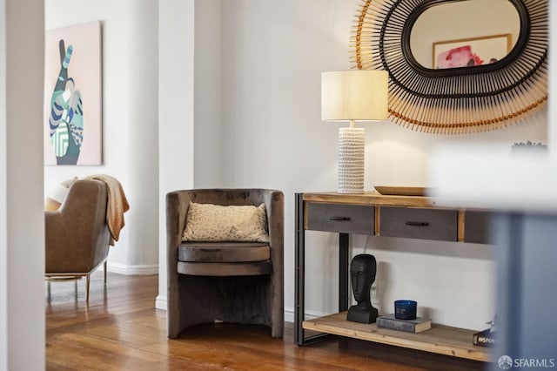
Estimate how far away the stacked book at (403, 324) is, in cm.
342.0
